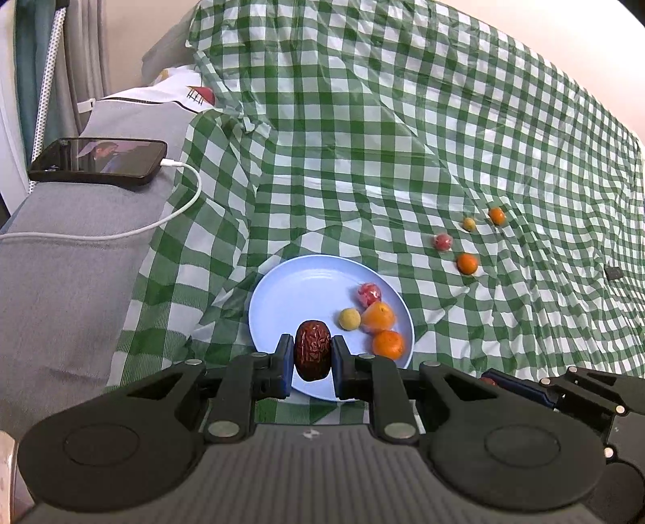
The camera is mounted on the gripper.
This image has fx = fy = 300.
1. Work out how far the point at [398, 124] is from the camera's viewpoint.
20.7 in, roughly.
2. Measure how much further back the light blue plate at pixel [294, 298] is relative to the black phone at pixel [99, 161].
The gap is 5.4 in.
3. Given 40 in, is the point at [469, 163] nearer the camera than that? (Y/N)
Y
